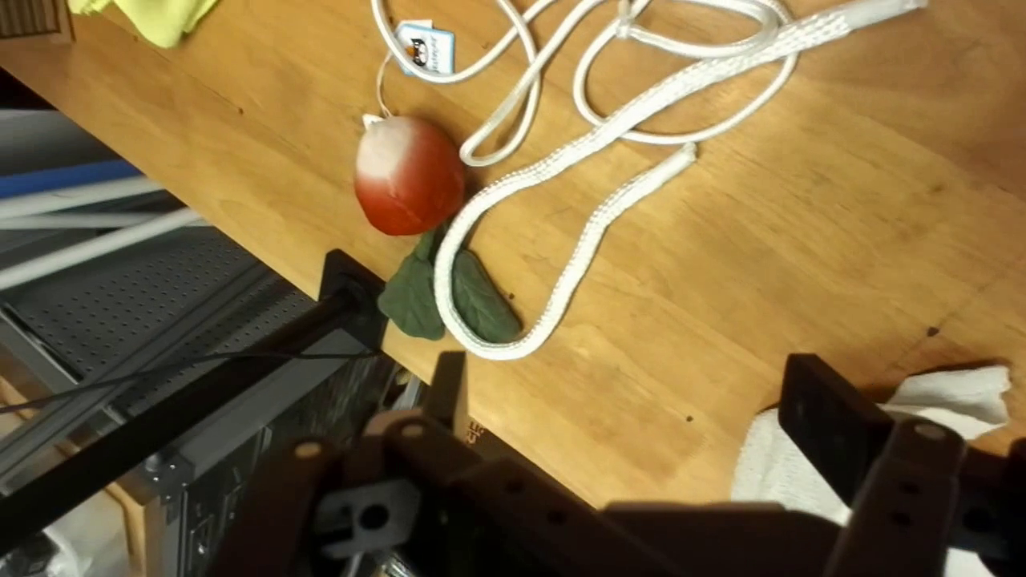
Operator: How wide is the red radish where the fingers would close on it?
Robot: 7.4 cm
